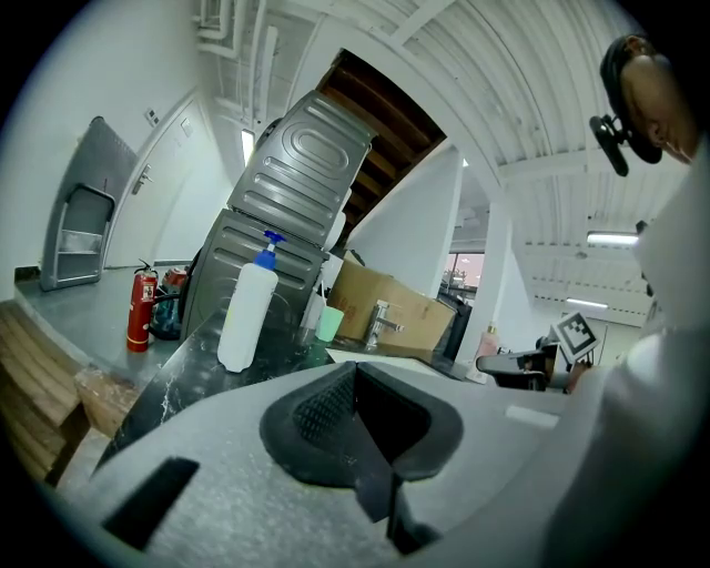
Where along the depth axis is the surface at x=225, y=144, counting from the camera? (Unit: centimetres)
195.8 cm
Let me know whether the surface at x=304, y=199 is farther from the camera than 90 cm. Return a boolean.
false
Any idea how far the surface at x=304, y=199 is from the surface at x=300, y=283? (Unit: centimetres)
39.1 cm
Work out which of the surface at x=378, y=182 and the surface at x=283, y=203 is closer to the camera.
the surface at x=283, y=203
Please compute the straight-line distance between the surface at x=283, y=203 and the surface at x=284, y=182. (Unit: centimetres)
10.0 cm
For my depth test, please say which of the surface at x=300, y=283 and the surface at x=495, y=239 is the farther object.
the surface at x=495, y=239
